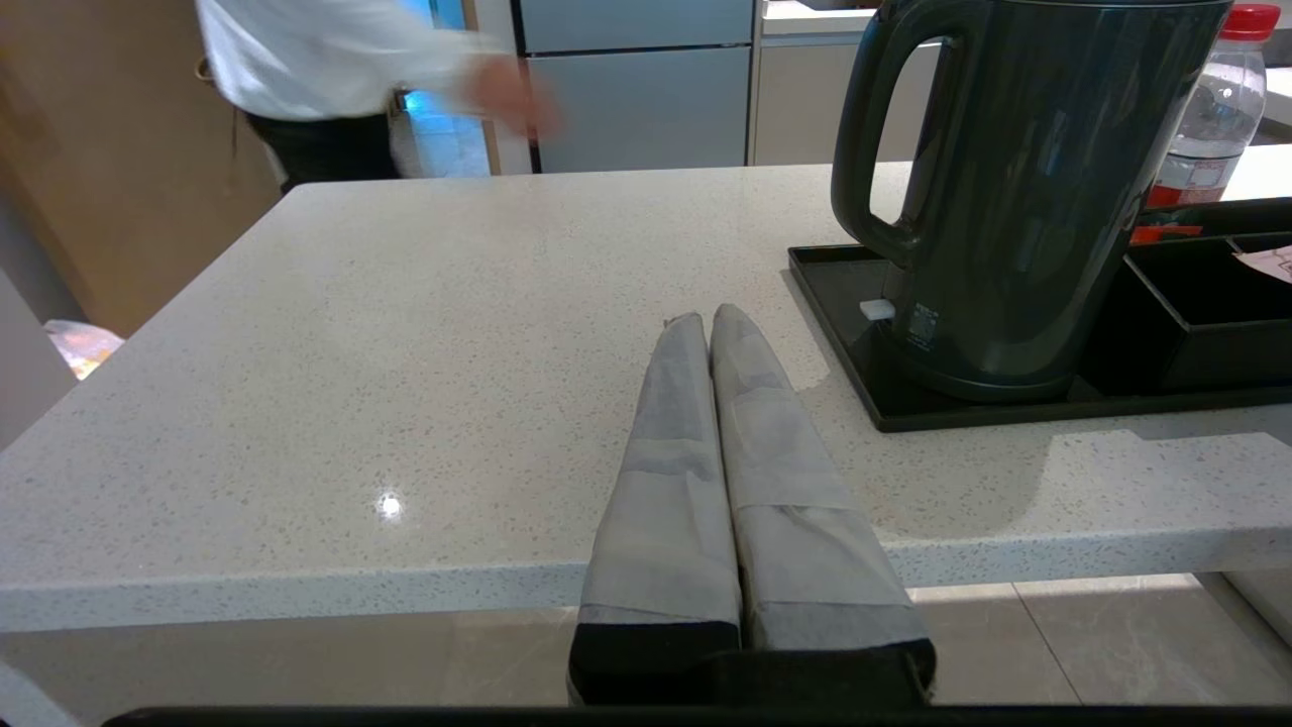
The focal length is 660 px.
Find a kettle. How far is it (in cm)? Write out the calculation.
Position in the image: (1019, 182)
Edge pixels: (847, 93), (1134, 216)
Size in the image = √((1134 − 847)² + (216 − 93)²) = 312 px
Real size ≈ 18.2 cm
Distance = focal length × real size ÷ size in the image = 660 × 18.2 ÷ 312 = 38.5 cm
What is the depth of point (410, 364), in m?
0.499
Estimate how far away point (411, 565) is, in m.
0.355
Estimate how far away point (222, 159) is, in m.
1.700
